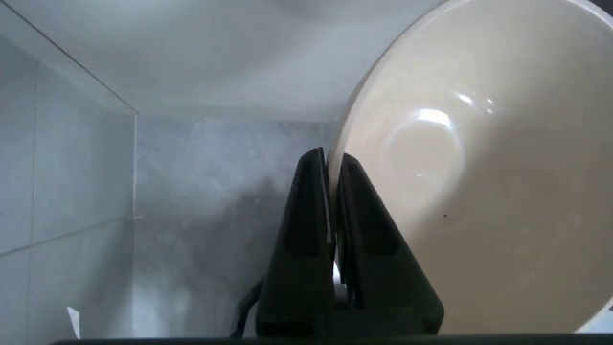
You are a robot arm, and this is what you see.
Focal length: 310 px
- camera range to the spot at <158, 287>: 0.744m
- the spot at <269, 173> camera distance: 0.782m
- Distance (the spot at <269, 173>, the spot at <250, 194>): 0.069m
- range to the spot at <250, 194>: 0.774m
- farther of the spot at <129, 199> and the spot at <261, 253>: the spot at <261, 253>
- the spot at <265, 140> depth: 0.770m
- lens-to-spot at <129, 269> distance: 0.701m
